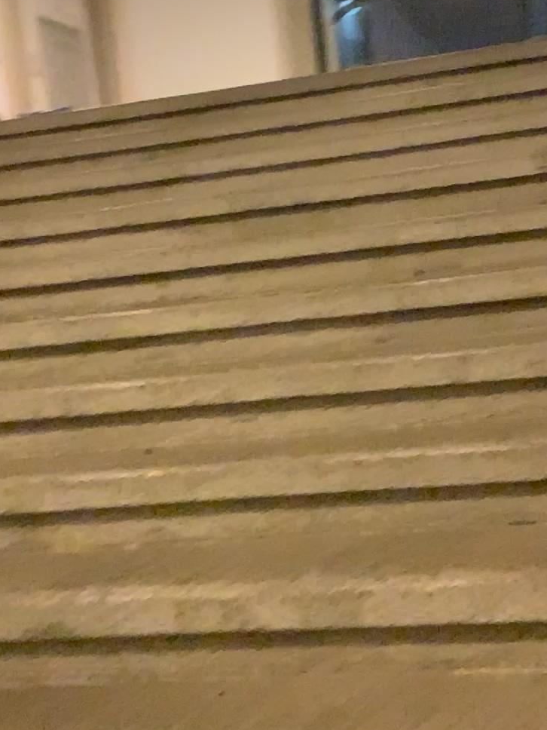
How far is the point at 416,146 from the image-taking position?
381cm

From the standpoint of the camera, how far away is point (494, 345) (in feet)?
8.87

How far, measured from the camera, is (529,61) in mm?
4204

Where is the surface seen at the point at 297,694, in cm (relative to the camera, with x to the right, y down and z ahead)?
(4, 52, 191)

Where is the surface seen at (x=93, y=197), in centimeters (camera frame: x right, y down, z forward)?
(-60, -56, 400)

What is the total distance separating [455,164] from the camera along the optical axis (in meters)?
3.60

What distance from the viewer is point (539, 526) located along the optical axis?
7.12 feet

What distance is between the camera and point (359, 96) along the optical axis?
170 inches

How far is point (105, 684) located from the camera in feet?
6.68

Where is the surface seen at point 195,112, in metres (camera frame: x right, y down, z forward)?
(-0.30, -0.97, 4.57)

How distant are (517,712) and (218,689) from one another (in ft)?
1.60

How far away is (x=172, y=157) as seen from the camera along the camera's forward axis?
417 cm

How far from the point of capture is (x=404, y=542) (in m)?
2.17
